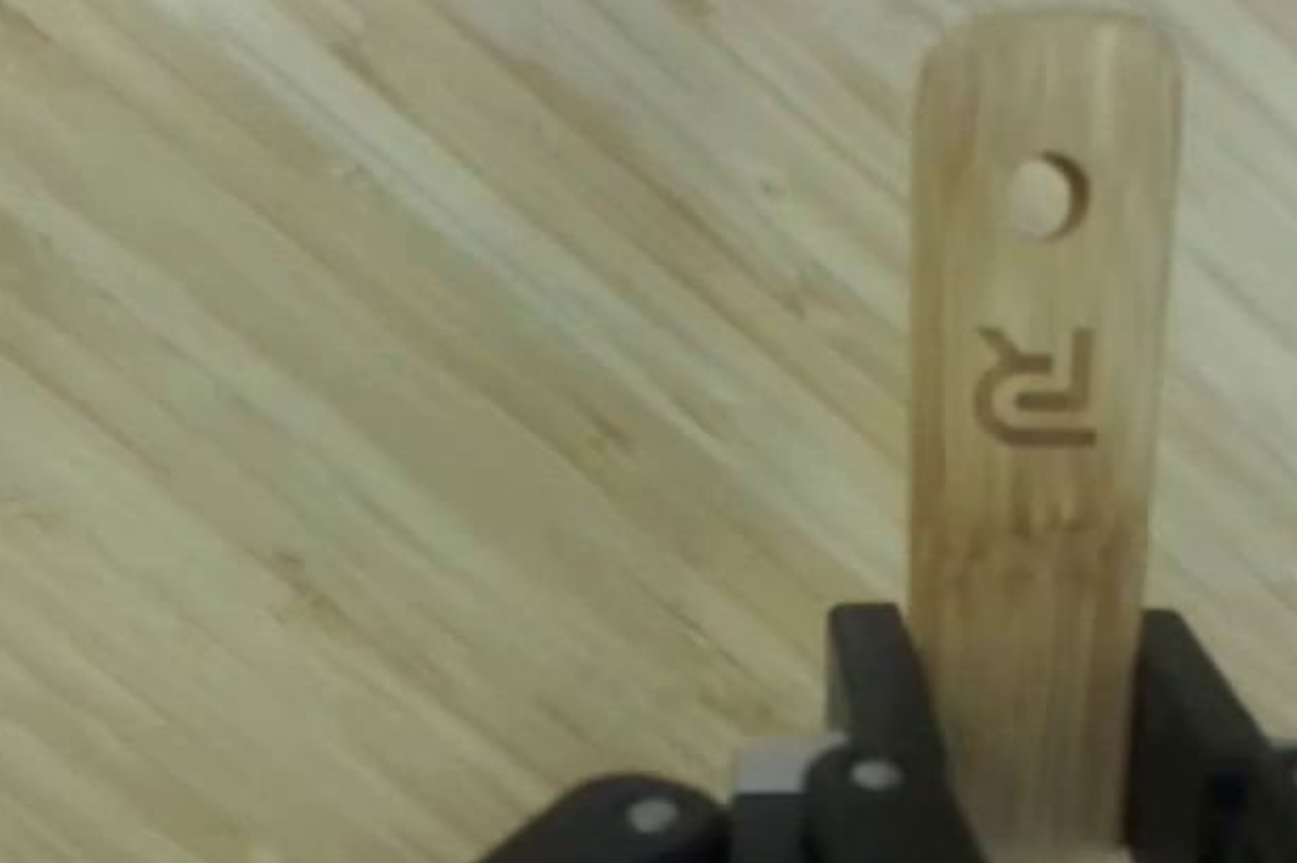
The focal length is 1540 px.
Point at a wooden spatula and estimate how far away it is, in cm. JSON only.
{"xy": [1047, 114], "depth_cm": 13.9}
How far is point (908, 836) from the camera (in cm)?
11.8
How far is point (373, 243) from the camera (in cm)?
21.7
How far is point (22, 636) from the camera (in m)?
0.234
